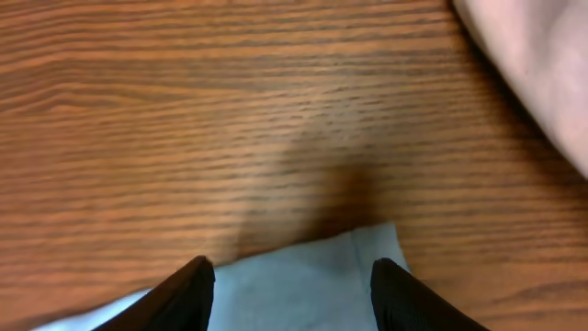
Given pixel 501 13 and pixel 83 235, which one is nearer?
pixel 501 13

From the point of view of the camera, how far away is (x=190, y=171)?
125 millimetres

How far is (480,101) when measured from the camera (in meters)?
0.12

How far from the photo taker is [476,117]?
0.376 ft

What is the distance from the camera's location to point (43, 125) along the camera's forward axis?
0.13 m

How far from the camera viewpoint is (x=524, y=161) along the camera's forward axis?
11.2 cm

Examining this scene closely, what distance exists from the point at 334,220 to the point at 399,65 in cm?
6.7

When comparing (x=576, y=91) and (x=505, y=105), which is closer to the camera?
(x=576, y=91)

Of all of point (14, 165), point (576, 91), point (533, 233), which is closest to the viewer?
point (576, 91)

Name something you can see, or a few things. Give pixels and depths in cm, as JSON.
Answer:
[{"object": "pale cloth", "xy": [542, 63], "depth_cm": 8.9}]

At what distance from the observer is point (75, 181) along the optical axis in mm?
130

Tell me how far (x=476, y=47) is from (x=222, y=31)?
0.10m

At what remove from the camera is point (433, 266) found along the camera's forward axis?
0.376ft

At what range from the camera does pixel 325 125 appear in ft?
0.40

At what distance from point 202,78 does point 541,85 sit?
0.394 feet

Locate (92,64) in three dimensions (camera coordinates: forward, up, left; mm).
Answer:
(130, 44, 88)

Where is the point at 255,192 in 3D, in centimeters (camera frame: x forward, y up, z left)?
(12.2, -1.2, 1.5)

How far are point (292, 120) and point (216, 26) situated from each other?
5.2cm
